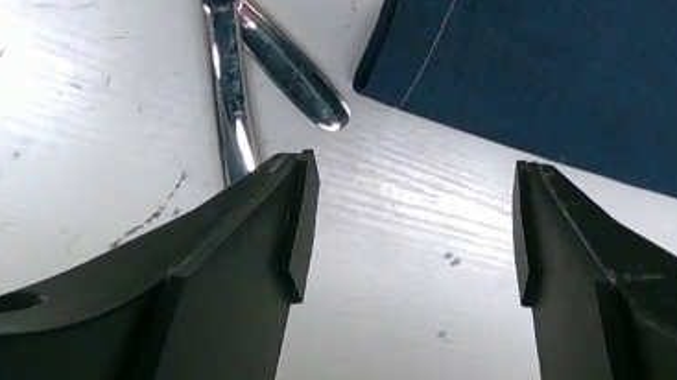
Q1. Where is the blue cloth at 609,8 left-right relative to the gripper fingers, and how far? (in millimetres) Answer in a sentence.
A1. The arm's lateral step to align the jaws with the blue cloth at 609,8 is 72 millimetres right.

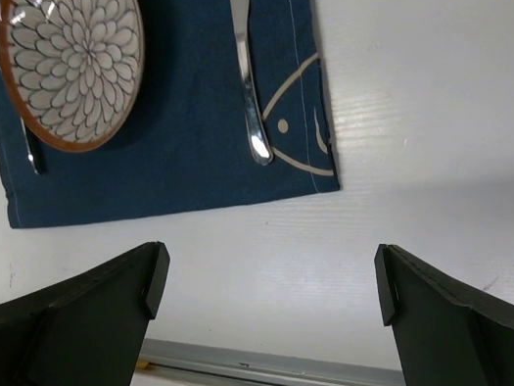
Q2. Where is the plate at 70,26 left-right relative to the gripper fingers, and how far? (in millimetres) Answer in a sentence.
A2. The arm's lateral step to align the jaws with the plate at 70,26 is 222 millimetres left.

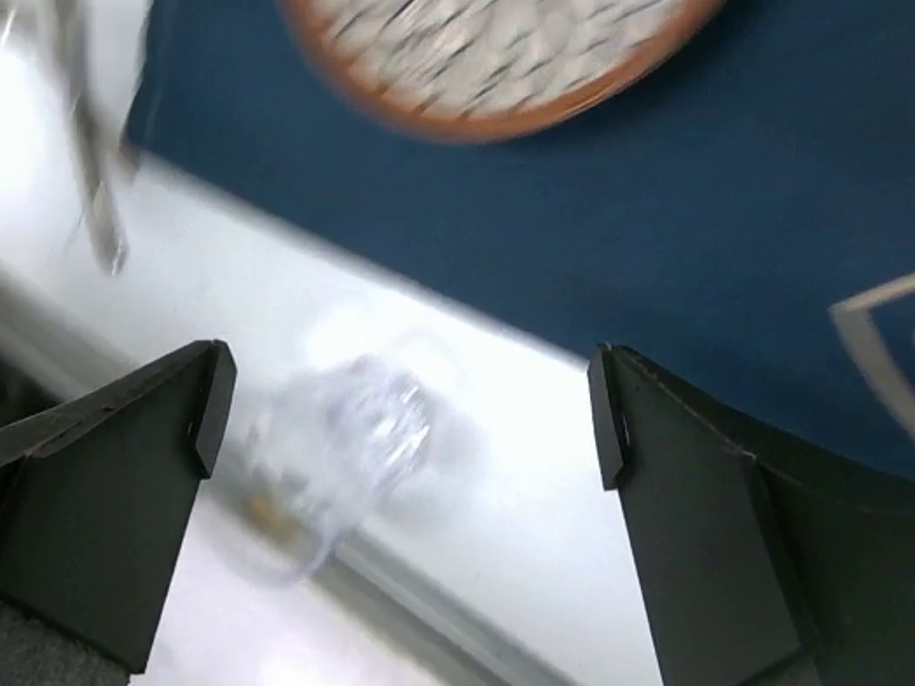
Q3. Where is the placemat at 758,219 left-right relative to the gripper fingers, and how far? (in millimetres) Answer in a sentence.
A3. The arm's lateral step to align the jaws with the placemat at 758,219 is 126 millimetres right.

